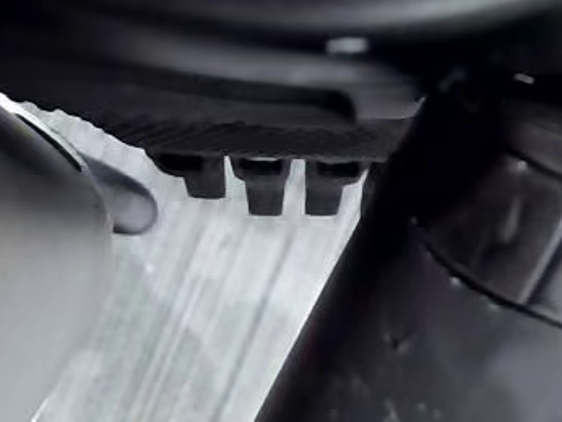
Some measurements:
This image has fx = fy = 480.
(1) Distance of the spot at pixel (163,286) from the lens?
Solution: 60.8 centimetres
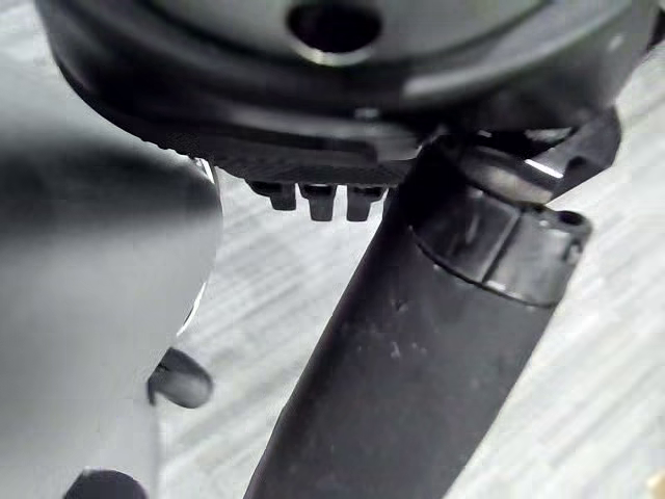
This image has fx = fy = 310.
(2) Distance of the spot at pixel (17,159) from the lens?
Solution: 10.5 centimetres
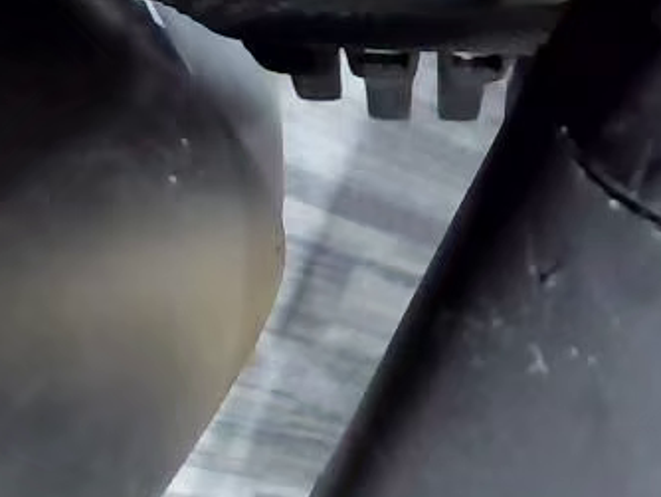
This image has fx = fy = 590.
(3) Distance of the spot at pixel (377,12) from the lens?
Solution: 6.2 centimetres
